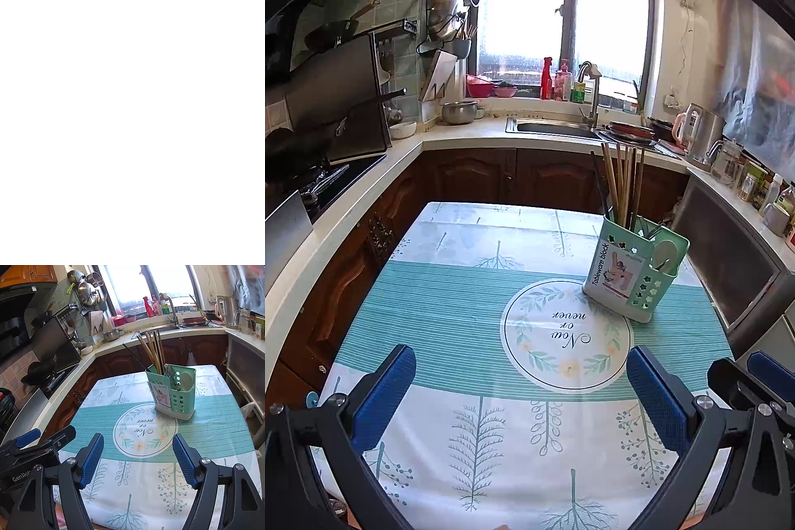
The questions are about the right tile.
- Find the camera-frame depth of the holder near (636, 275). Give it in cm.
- I'd say 37.3 centimeters.
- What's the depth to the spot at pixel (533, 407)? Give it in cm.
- 28.7 centimeters from the camera.
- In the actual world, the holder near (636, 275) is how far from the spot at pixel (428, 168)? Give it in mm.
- They're about 1061 millimeters apart.
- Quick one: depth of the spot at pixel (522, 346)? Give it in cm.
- Approximately 36.1 centimeters.
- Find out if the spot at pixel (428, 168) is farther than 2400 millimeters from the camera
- no
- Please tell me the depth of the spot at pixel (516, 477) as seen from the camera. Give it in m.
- I'd say 0.213 meters.
